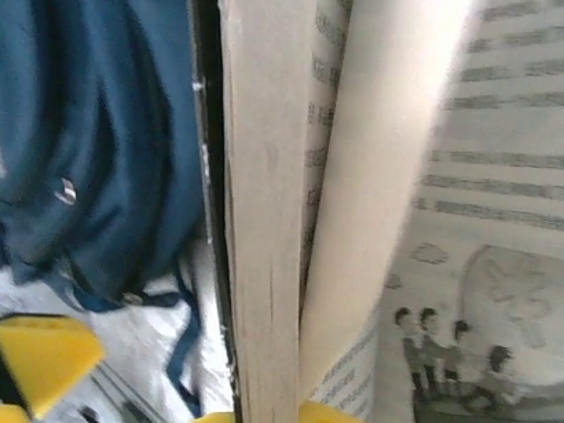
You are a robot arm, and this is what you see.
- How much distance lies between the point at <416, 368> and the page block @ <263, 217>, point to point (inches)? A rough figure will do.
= 5
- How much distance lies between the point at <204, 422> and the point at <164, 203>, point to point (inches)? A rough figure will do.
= 7
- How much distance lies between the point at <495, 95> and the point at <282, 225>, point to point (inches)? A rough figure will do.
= 4
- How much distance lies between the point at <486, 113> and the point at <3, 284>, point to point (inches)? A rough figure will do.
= 28
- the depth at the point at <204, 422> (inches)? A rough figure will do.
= 3
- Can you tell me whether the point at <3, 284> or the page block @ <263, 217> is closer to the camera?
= page block @ <263, 217>
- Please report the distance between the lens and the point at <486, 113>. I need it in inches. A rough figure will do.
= 6
